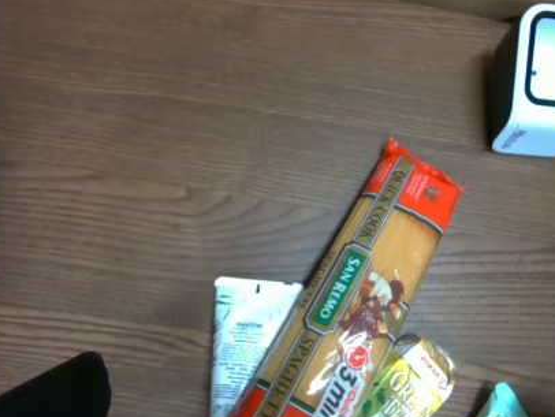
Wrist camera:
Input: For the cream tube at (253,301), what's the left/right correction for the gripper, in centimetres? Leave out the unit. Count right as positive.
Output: -6.9
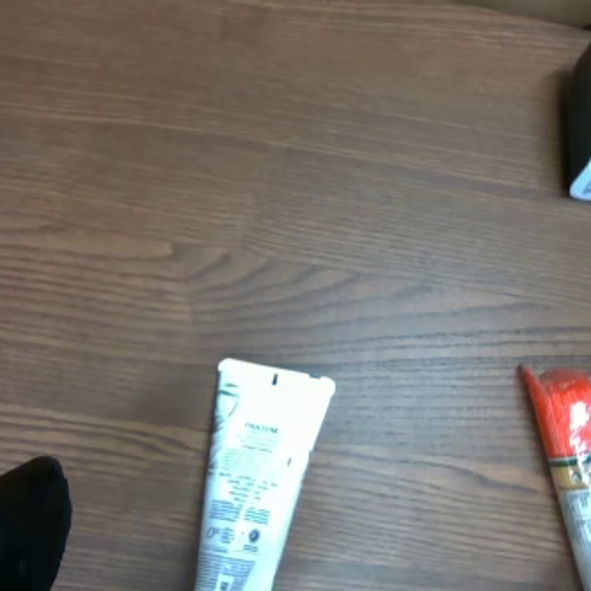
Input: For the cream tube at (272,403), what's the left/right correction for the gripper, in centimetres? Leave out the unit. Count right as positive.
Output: -5.9
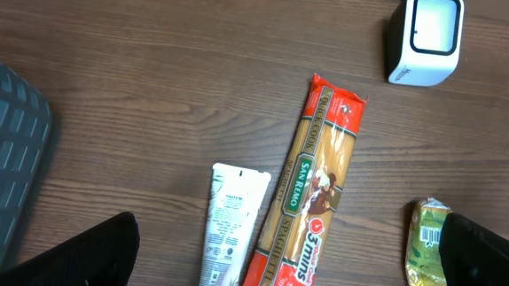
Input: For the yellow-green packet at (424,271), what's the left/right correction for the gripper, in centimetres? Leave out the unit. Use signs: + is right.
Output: 17.9
